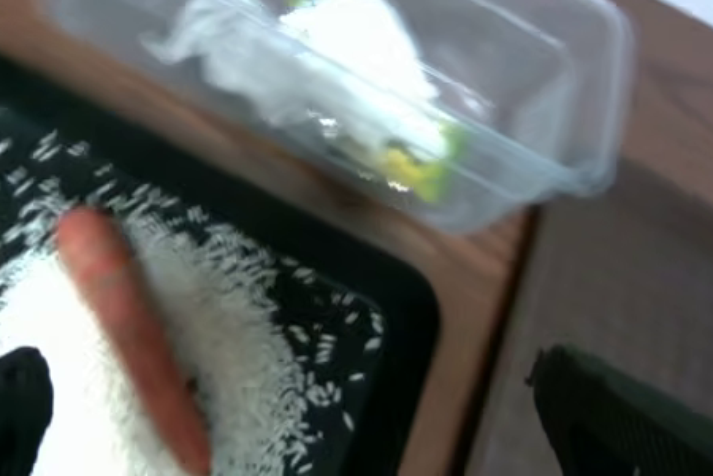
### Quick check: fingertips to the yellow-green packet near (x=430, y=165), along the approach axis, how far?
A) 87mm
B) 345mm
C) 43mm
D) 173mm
D) 173mm

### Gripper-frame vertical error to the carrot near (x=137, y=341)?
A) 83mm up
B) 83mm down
B) 83mm down

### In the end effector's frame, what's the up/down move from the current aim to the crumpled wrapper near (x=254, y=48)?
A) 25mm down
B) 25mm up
B) 25mm up

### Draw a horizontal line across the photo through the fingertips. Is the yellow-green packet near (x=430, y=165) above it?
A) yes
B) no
A) yes

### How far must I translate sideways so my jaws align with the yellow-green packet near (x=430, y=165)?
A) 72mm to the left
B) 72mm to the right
B) 72mm to the right

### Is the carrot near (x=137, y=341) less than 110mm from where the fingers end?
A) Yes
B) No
B) No

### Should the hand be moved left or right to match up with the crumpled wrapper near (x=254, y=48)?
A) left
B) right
A) left

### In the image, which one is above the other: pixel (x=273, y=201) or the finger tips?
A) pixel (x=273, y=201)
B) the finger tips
A) pixel (x=273, y=201)

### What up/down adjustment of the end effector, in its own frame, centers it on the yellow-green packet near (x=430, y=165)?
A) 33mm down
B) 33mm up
A) 33mm down

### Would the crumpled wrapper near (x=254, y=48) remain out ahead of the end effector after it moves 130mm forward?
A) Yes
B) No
A) Yes

